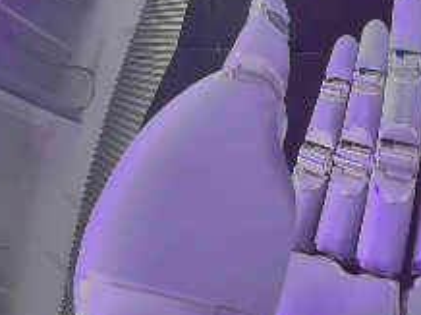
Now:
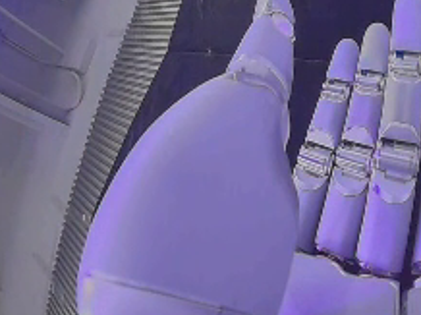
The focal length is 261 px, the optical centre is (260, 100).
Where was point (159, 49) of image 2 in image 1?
[168, 45]
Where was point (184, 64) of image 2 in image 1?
[193, 60]
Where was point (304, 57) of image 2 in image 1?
[309, 49]
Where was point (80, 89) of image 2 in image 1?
[90, 88]
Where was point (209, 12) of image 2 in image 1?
[217, 8]
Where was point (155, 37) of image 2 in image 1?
[164, 34]
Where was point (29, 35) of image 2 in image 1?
[39, 36]
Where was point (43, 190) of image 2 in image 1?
[56, 188]
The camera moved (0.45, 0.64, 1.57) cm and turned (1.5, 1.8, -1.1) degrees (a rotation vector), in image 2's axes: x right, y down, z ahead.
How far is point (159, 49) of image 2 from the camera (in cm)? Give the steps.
Match in image 1: (168, 45)
Lens distortion: too large to triangulate
Depth by eye ≈ 125.5 cm
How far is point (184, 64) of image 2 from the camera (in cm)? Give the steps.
Match in image 1: (193, 60)
Lens distortion: too large to triangulate
Depth by eye ≈ 111.7 cm
